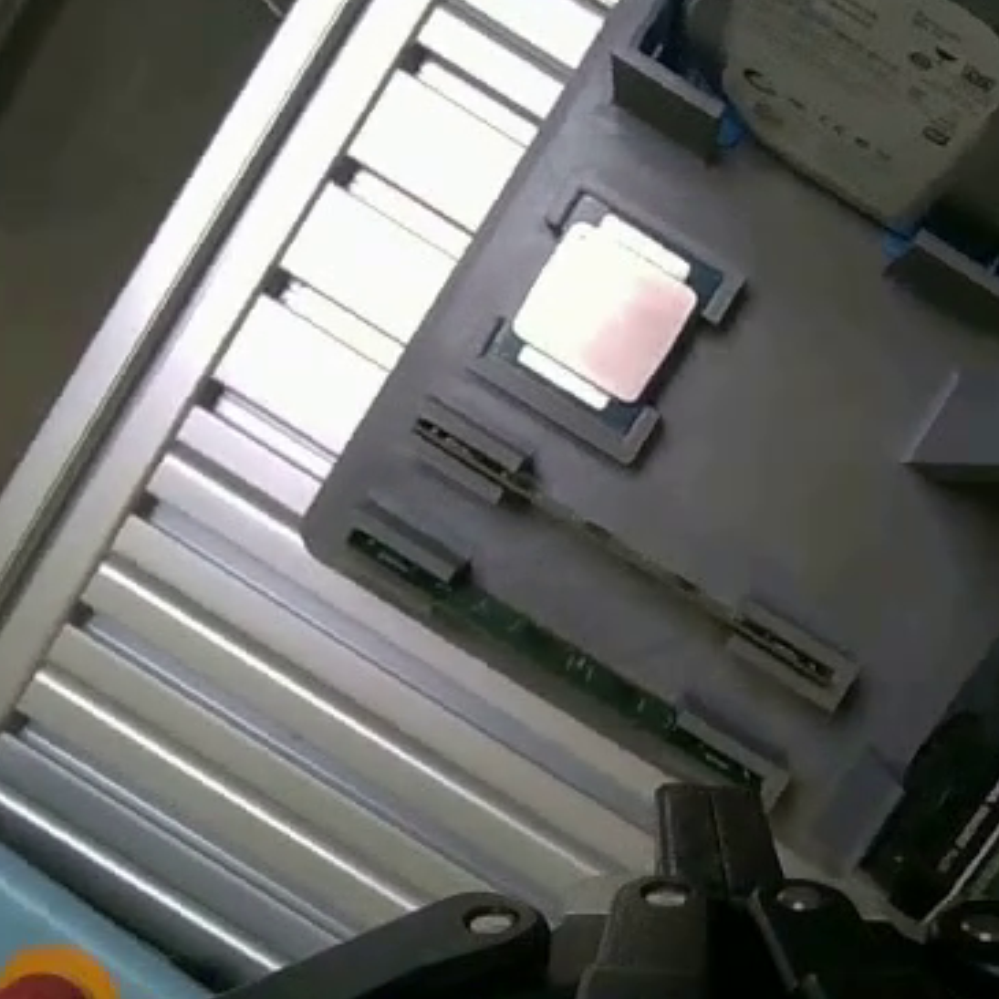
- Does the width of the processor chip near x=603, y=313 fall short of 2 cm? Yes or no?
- No.
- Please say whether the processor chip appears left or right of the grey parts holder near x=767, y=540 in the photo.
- Left.
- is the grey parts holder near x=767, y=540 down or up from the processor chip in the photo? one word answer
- Down.
